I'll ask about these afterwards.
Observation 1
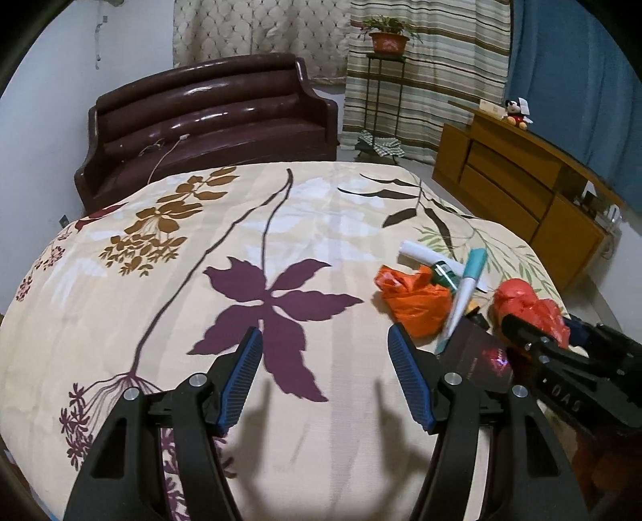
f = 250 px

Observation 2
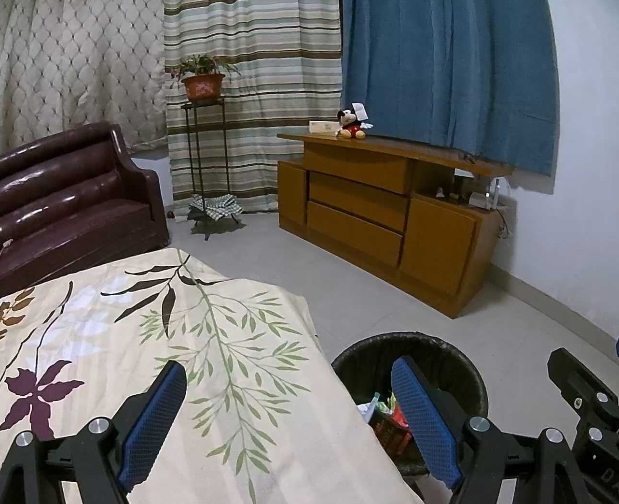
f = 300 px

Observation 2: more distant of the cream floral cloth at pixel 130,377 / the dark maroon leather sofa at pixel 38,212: dark maroon leather sofa
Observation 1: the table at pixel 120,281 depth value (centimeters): 18.7
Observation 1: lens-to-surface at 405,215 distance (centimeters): 29.2
